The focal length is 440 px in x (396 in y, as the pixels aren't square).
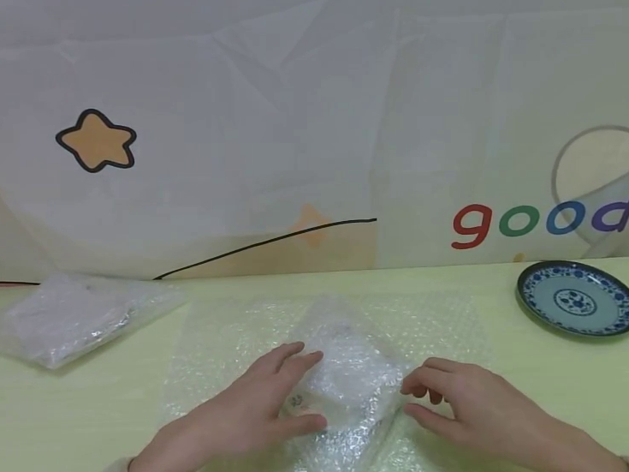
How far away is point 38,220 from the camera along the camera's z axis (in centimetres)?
57.7

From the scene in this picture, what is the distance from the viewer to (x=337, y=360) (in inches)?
19.00

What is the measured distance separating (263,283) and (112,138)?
29.0cm

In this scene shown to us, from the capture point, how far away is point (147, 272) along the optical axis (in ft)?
2.130

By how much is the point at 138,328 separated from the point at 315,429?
29.3 cm

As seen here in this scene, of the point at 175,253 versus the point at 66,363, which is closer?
the point at 66,363

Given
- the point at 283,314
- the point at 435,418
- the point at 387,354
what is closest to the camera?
the point at 435,418

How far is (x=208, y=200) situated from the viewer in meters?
0.578

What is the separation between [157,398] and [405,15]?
0.535 m

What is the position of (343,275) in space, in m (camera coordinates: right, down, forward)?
(0.044, 0.069, 0.668)

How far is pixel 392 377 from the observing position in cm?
46.5

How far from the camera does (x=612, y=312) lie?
569 mm

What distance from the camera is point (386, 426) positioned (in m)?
0.442

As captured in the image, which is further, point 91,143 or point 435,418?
point 91,143

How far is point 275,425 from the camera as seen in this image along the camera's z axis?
377 millimetres

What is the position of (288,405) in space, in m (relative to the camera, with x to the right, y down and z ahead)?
(-0.028, 0.203, 0.460)

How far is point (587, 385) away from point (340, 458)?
0.291 m

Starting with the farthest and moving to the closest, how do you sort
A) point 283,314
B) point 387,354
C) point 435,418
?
point 283,314, point 387,354, point 435,418

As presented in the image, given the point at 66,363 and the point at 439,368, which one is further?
the point at 66,363

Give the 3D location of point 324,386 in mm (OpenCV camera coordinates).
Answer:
(11, 181, 462)

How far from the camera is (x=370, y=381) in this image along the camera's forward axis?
0.460 metres

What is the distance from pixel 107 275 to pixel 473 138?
21.92 inches

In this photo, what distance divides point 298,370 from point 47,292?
1.306 feet
